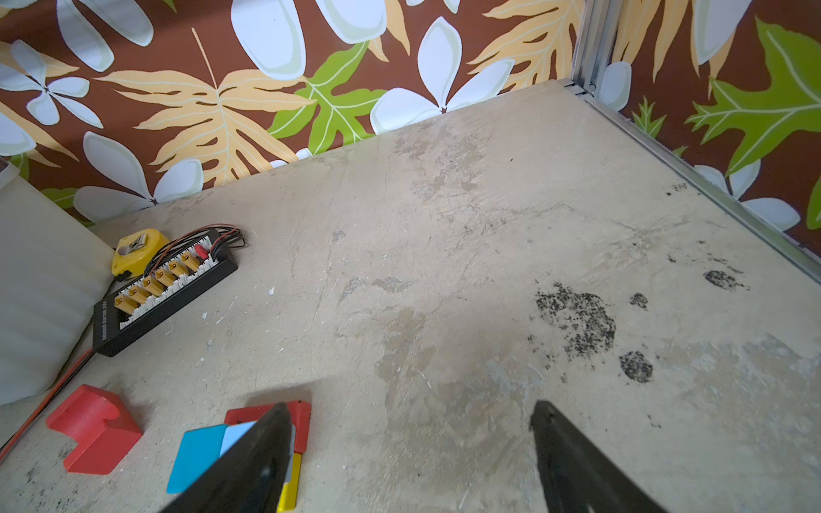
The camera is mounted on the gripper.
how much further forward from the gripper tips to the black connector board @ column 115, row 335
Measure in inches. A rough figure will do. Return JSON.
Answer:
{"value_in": 6}
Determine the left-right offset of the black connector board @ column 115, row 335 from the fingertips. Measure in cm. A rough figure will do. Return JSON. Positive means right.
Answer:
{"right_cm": -28}
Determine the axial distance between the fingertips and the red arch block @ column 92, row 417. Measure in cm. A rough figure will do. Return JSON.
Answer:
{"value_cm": 9}
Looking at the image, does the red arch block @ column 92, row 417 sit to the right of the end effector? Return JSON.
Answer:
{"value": false}
